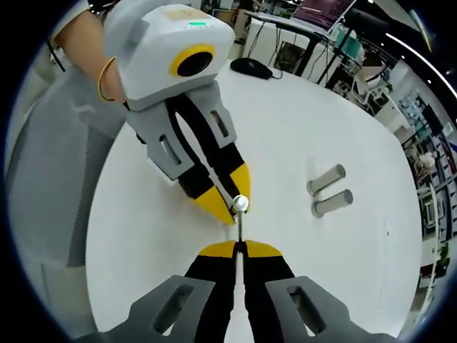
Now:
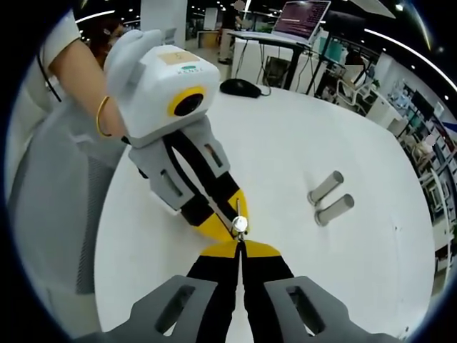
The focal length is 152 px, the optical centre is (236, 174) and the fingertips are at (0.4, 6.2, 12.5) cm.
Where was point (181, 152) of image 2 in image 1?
[185, 118]
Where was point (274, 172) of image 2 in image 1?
[277, 156]
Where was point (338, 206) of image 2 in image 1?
[337, 200]
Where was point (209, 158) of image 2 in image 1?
[214, 126]
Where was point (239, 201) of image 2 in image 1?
[242, 179]
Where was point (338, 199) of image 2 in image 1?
[337, 193]
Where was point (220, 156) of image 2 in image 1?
[226, 125]
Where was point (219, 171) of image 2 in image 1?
[224, 142]
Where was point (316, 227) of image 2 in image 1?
[312, 218]
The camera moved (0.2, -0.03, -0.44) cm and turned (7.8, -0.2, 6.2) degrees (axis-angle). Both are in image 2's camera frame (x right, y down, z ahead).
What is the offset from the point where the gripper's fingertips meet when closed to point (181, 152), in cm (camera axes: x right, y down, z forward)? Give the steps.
Same point in image 1: (185, 118)
Lens distortion: small
With the camera's turn undone = (185, 118) rotated by (-7.8, 0.2, -6.2) degrees = (183, 146)
Disparity in y = 146 − 152 = -6 px, too small to triangulate
Depth ≈ 14.1 cm
Right of the camera ≈ -5.3 cm
Down from the camera ≈ -2.2 cm
From the fingertips = (right, down, depth) − fingertips = (-5.3, -2.2, 14.1) − (0.4, 6.2, 12.5) = (-5.7, -8.4, 1.6) cm
Between the fingers? no
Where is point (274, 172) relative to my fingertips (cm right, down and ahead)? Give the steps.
Same point in image 1: (277, 156)
Lens distortion: small
With the camera's turn undone = (277, 156) rotated by (-7.8, 0.2, -6.2) degrees = (276, 172)
Disparity in x = 276 − 274 = 2 px, too small to triangulate
Depth ≈ 22.9 cm
Right of the camera ≈ 5.9 cm
Down from the camera ≈ -0.3 cm
From the fingertips = (right, down, depth) − fingertips = (5.9, -0.3, 22.9) − (0.4, 6.2, 12.5) = (5.5, -6.5, 10.4) cm
Between the fingers? no
